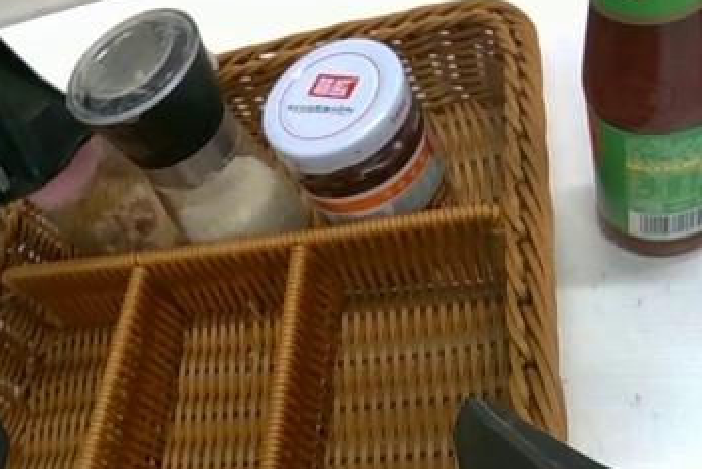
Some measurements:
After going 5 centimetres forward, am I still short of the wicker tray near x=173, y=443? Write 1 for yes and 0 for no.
1
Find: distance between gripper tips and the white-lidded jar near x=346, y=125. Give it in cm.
18.8 centimetres
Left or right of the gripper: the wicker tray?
Left
